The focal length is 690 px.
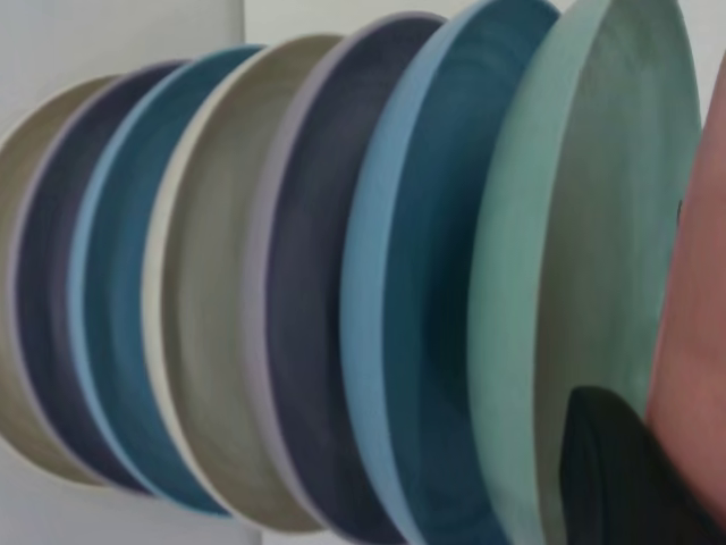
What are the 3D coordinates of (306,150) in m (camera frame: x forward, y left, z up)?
(0.206, 0.019, 0.039)

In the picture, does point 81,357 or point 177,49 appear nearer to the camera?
point 81,357

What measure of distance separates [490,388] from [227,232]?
0.387ft

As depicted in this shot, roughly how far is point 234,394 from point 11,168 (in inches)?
5.38

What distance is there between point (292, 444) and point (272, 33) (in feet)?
0.979

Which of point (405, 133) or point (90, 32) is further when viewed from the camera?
point (90, 32)

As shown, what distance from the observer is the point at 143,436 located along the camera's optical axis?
0.789ft

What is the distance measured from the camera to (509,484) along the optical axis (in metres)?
0.158

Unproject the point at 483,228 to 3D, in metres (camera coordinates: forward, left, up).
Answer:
(0.158, -0.026, 0.012)

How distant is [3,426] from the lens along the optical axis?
0.272m

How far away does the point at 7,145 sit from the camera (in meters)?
0.280

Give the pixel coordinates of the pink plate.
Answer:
(698, 375)

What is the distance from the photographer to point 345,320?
0.181 metres

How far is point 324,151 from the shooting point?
0.703 ft

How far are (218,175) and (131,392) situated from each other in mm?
80

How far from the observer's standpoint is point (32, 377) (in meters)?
0.246

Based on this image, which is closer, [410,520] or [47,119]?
[410,520]

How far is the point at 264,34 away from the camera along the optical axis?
1.393 ft
